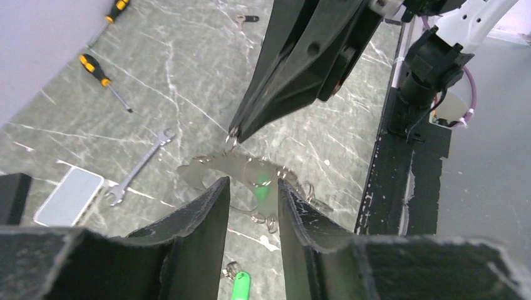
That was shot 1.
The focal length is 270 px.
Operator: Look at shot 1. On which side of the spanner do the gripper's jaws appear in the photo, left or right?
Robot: right
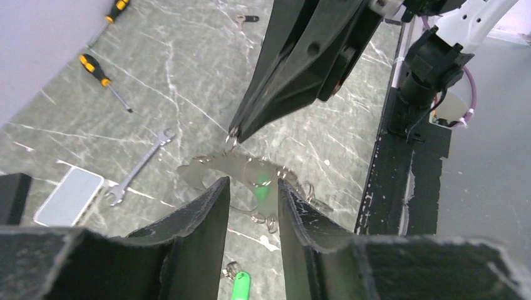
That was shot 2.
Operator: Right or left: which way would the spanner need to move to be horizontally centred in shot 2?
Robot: right
